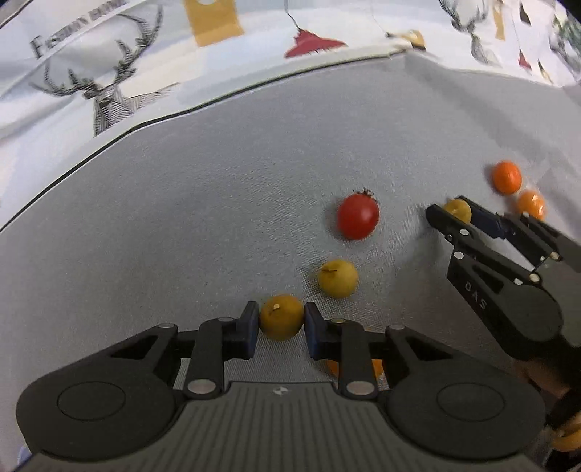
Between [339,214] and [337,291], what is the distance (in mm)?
54

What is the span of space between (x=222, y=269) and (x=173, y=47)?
0.918 feet

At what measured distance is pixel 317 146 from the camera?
0.213m

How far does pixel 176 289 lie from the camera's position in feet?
0.573

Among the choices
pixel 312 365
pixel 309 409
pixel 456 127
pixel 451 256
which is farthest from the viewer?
pixel 456 127

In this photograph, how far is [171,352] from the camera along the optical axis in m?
0.081

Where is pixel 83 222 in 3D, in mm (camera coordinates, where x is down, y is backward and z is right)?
(-18, -188, -175)

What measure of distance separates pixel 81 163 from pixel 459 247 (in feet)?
1.096

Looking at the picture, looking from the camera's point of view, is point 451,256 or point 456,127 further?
point 456,127

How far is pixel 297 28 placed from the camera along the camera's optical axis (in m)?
0.260

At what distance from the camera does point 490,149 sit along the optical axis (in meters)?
0.226

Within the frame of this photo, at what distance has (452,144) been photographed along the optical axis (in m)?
0.222

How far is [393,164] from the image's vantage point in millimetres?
210

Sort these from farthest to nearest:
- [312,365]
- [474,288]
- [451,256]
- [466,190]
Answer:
[466,190]
[312,365]
[451,256]
[474,288]

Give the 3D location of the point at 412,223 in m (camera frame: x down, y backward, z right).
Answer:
(-0.015, -0.194, 0.101)

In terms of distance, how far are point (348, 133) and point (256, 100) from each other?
0.091m

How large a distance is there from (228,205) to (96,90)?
10.01 inches

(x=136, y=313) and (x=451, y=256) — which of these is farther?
(x=136, y=313)

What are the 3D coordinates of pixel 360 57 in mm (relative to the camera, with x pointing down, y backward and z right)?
(-205, -240, 85)

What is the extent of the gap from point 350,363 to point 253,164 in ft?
0.565

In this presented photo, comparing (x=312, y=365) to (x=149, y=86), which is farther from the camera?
(x=149, y=86)

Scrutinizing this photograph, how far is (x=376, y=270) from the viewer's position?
182 mm

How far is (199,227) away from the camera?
190 mm
